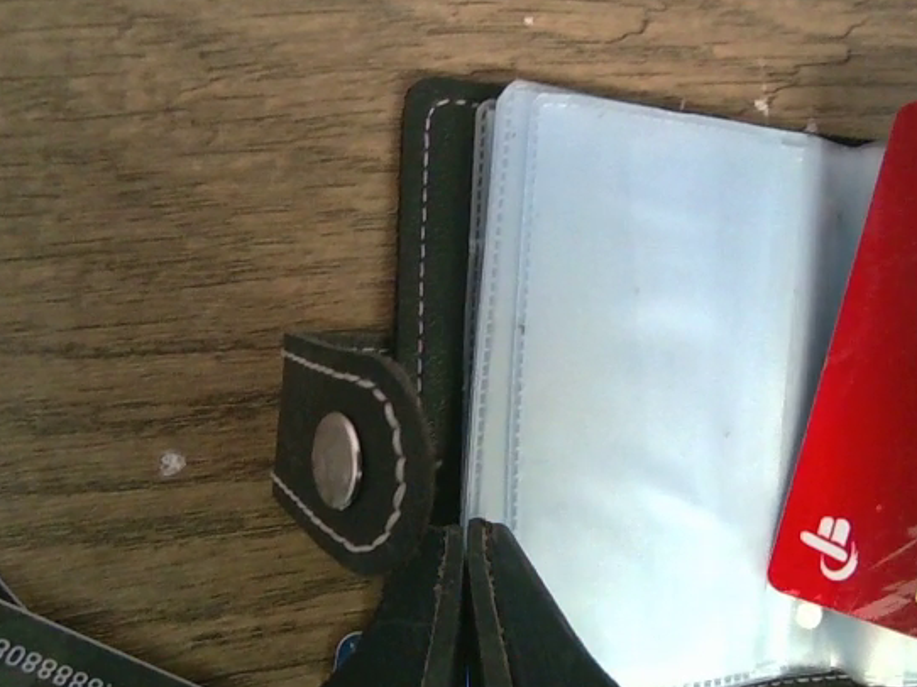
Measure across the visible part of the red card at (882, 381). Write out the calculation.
Actual span: about 7.6 cm
Edge pixels: (882, 163), (882, 626)
Span in pixels = 626 - 163 = 463 px
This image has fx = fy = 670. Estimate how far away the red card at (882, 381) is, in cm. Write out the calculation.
Depth = focal length * actual span / span in pixels = 670 * 7.6 / 463 = 11.0 cm
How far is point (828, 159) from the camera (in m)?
0.118
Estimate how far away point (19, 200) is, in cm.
9.3
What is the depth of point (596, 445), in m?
0.105
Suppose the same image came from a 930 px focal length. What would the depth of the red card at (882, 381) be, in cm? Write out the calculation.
Depth = focal length * actual span / span in pixels = 930 * 7.6 / 463 = 15.3 cm
